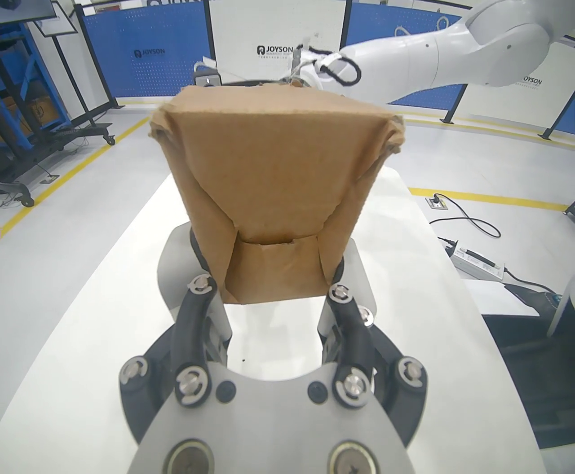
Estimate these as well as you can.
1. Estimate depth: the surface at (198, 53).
It's about 2330 mm away.
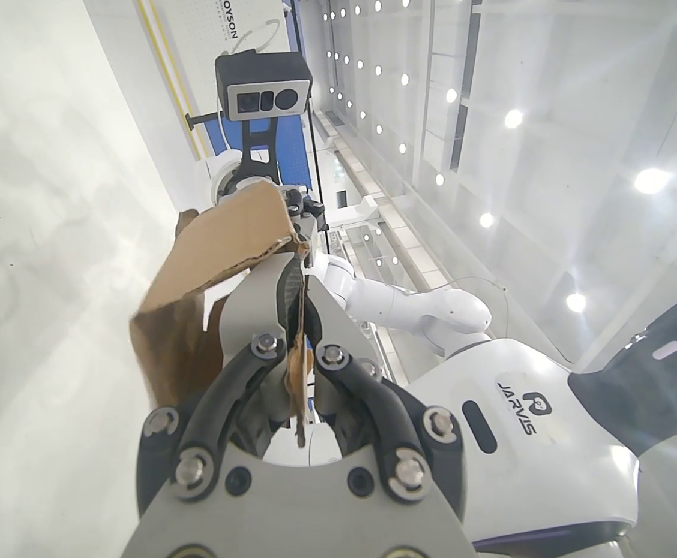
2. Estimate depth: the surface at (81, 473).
It's about 230 mm away.
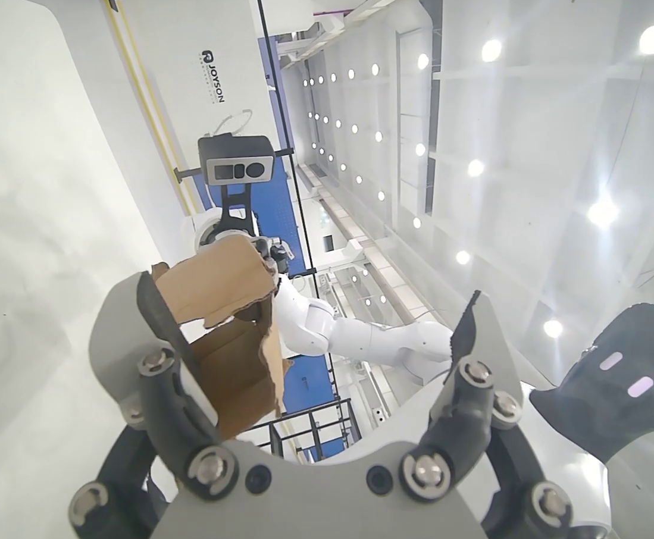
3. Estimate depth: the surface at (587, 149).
It's about 3194 mm away.
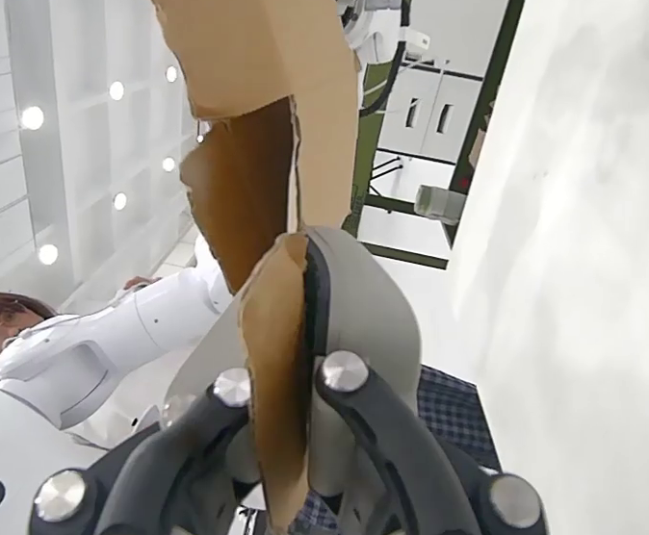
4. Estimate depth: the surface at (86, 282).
It's about 5367 mm away.
